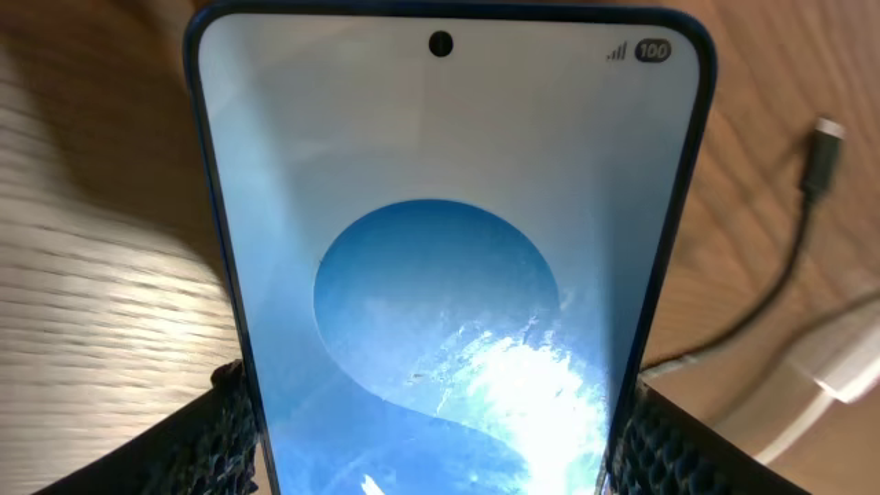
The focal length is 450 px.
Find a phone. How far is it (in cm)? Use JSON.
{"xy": [450, 143], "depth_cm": 7.0}
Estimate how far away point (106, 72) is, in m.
0.074
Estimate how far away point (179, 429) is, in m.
0.069
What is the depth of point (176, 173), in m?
0.088
